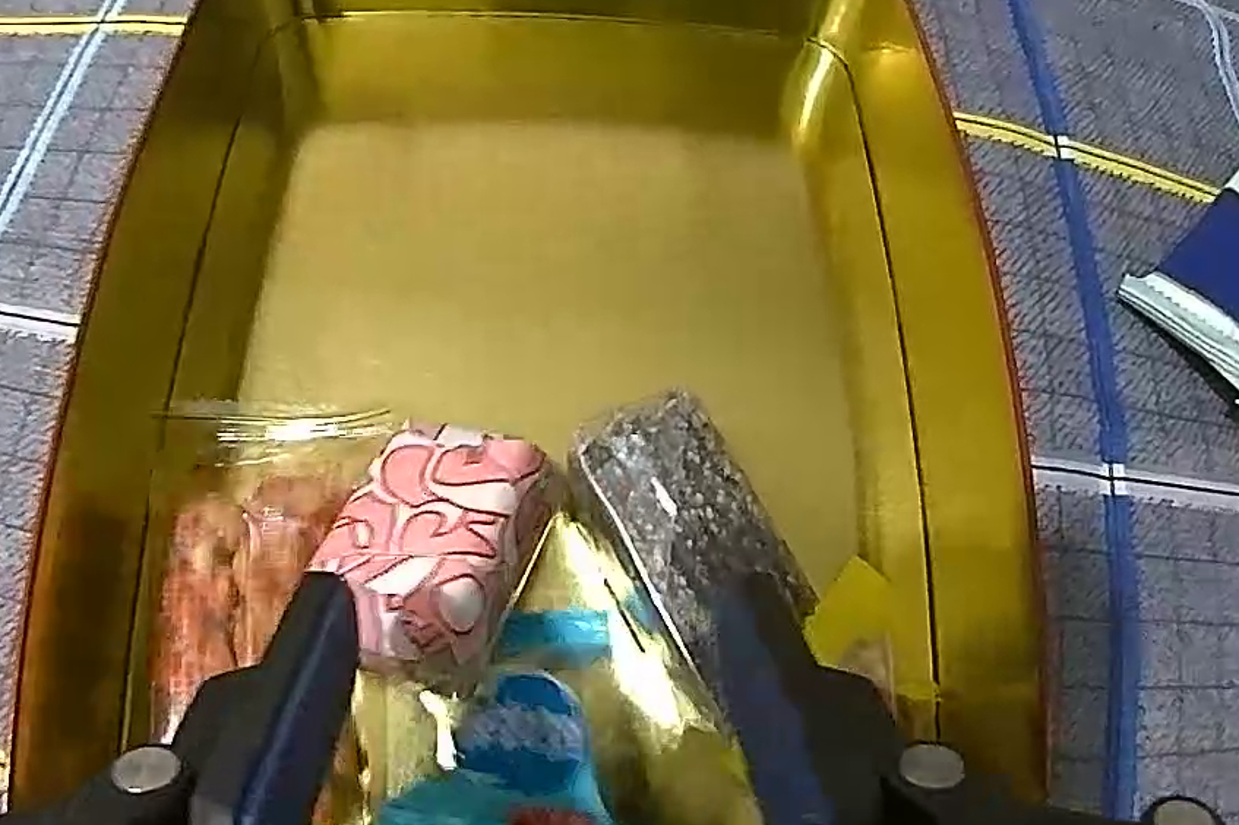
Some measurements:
Input: the pink packet how wide
In centimeters, please.
Output: 3.5
Input: If I'm looking through this camera, how far away is the pink packet, in centimeters?
Output: 15.4
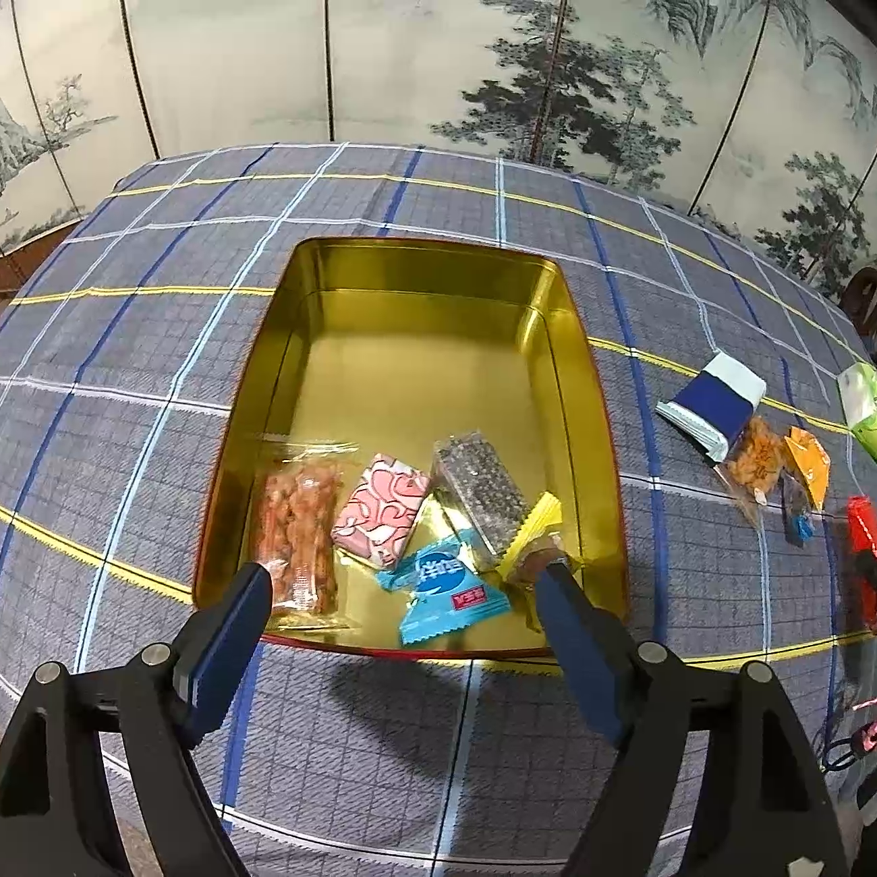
Input: If I'm looking through this camera, how far away is the pink packet, in centimeters?
Output: 17.9
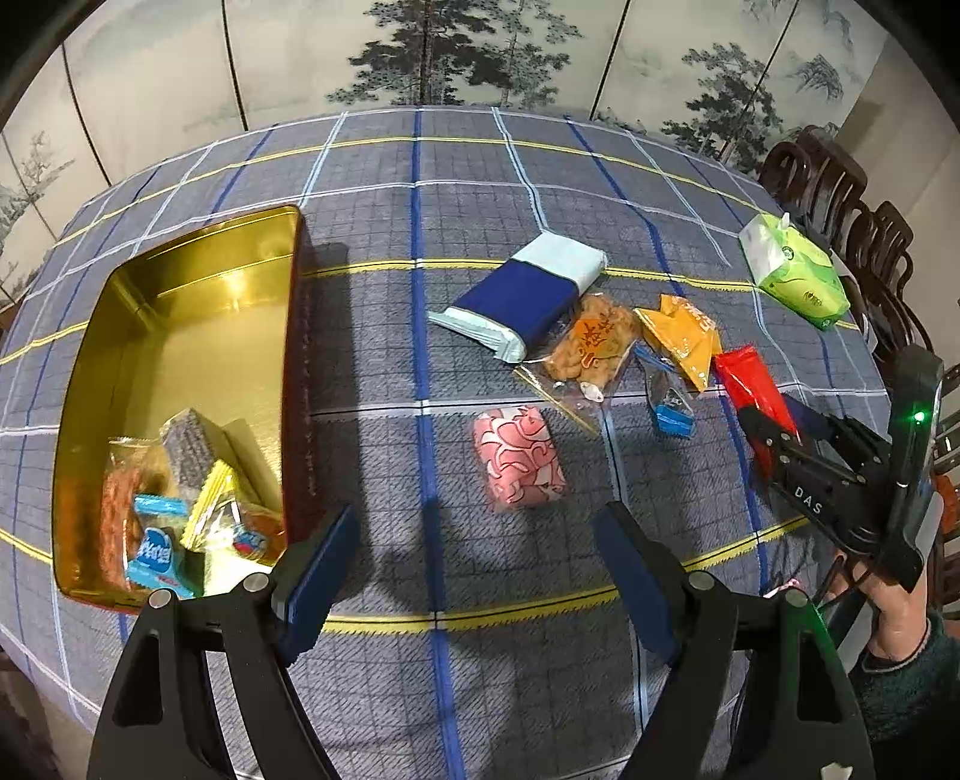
Input: If I'm looking through this camera, how far away is the green packet at column 778, row 248, in centimeters?
Output: 25.6
